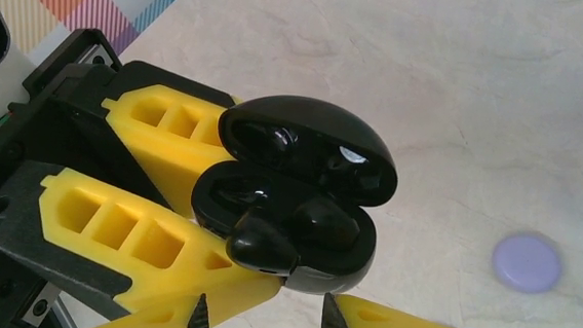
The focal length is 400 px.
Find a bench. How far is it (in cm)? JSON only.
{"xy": [448, 39], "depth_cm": 47.9}
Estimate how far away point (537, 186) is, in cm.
37.7
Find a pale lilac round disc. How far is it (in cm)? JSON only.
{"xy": [527, 262], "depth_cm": 34.2}
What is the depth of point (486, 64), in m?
0.449
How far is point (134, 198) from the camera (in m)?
0.103
